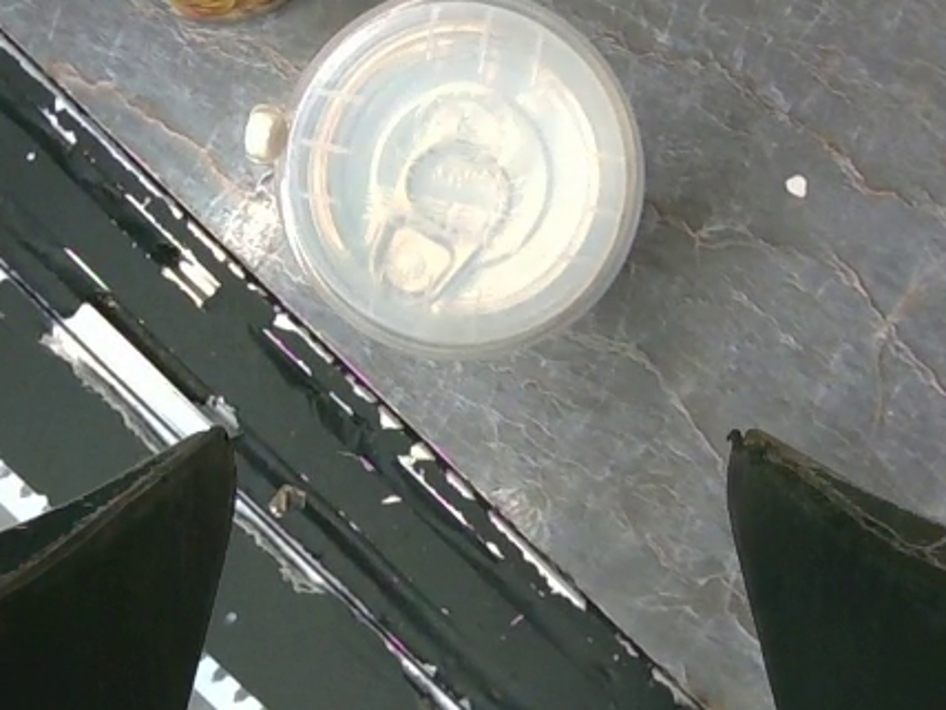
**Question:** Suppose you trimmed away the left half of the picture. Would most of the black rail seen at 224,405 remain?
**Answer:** no

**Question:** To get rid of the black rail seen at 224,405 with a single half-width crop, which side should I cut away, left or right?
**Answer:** left

